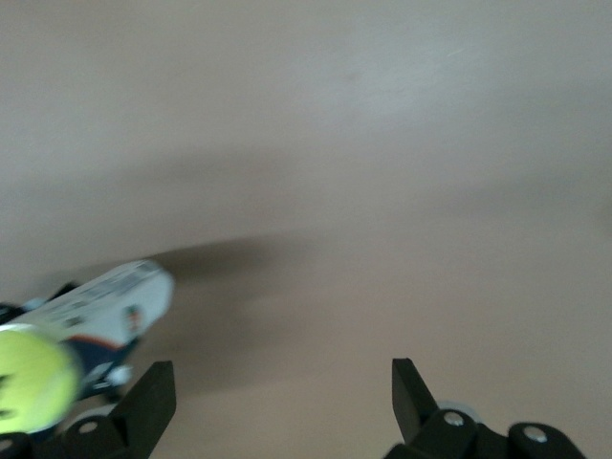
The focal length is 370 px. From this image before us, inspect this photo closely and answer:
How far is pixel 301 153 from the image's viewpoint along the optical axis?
1.362 feet

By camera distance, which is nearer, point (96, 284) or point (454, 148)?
point (96, 284)

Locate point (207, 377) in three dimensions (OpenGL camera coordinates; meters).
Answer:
(-0.134, -0.194, -0.487)

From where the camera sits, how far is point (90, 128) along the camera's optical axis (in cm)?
39.3

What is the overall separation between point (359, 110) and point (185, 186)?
0.21 meters

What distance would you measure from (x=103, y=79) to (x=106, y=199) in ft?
0.42

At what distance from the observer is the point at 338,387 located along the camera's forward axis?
50.5 cm

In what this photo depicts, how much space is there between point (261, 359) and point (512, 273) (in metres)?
0.34

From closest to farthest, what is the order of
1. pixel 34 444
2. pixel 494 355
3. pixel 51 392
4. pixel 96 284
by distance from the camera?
pixel 34 444, pixel 51 392, pixel 96 284, pixel 494 355

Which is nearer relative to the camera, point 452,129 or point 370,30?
point 370,30

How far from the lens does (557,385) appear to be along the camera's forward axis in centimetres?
52.7

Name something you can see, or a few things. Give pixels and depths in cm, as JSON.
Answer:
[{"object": "can", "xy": [110, 316], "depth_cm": 29.9}]

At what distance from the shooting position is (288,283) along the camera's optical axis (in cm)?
45.8

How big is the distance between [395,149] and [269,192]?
152mm

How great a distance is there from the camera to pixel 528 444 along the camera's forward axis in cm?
9.2

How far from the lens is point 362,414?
0.52m

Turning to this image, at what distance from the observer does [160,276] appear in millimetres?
405

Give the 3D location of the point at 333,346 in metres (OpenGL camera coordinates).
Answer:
(0.033, -0.152, -0.487)
